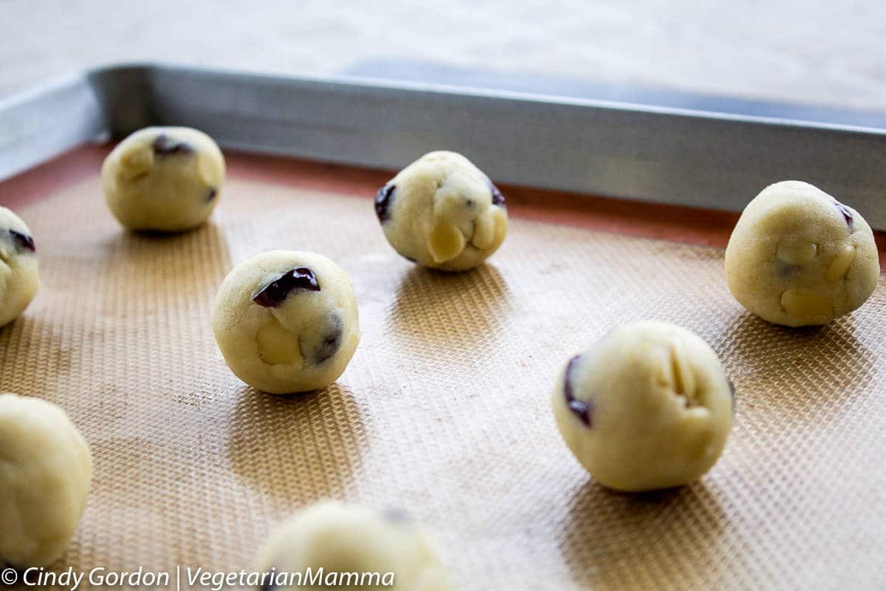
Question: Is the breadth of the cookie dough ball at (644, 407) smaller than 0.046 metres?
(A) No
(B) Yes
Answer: B

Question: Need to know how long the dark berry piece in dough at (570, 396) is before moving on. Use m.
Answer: 0.013 metres.

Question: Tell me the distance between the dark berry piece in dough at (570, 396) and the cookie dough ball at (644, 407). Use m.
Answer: 0.018 metres.

